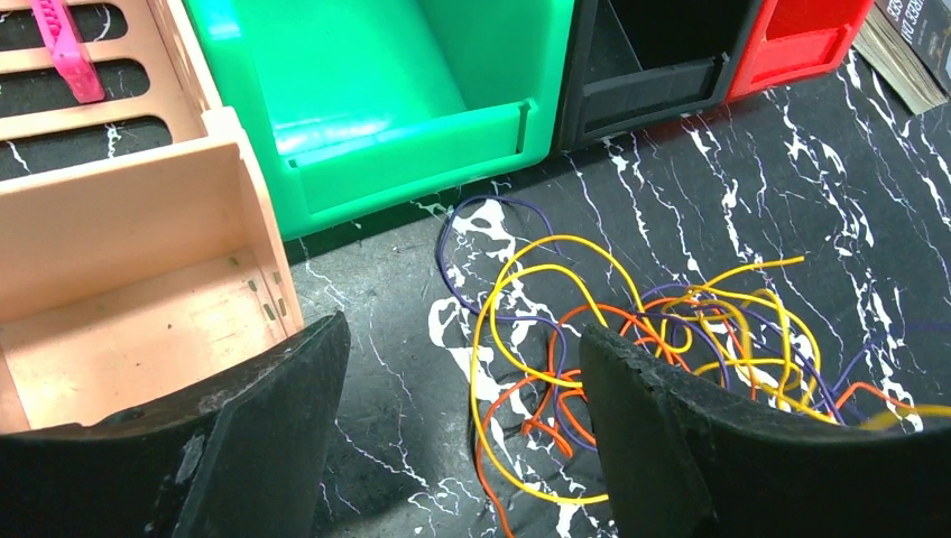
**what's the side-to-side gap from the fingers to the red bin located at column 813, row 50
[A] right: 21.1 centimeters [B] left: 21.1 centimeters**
A

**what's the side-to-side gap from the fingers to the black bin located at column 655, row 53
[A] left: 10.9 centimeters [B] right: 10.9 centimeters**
B

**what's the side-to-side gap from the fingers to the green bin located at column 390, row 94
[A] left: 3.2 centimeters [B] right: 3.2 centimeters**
A

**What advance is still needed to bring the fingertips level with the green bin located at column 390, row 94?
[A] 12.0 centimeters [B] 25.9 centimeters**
A

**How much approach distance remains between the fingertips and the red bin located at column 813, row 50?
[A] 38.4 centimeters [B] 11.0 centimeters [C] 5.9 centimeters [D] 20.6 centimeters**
D

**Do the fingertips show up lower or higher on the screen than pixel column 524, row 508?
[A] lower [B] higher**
B

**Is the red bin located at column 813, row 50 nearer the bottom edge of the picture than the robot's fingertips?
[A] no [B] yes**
A

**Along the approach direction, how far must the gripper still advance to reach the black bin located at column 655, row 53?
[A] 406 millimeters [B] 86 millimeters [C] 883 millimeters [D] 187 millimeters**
D

